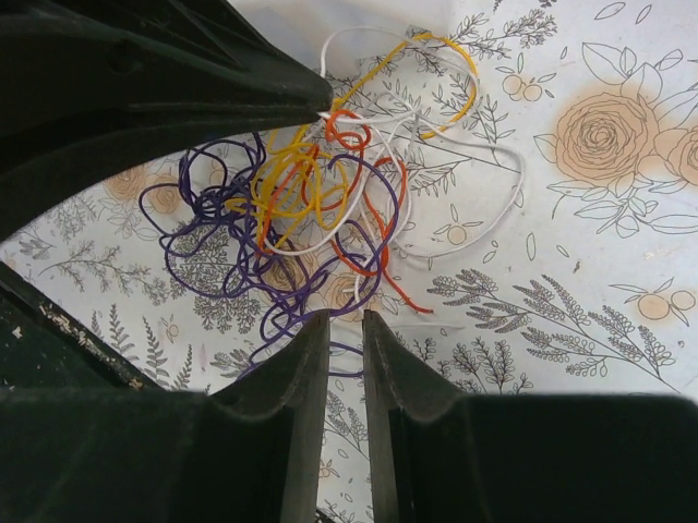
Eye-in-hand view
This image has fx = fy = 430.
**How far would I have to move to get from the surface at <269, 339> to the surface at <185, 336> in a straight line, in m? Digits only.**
0.063

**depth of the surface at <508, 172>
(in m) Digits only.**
0.205

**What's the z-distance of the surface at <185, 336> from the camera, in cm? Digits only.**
27.3

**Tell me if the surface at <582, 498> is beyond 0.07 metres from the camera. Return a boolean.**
false

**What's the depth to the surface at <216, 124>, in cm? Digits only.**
13.5

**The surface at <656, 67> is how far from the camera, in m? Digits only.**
0.184

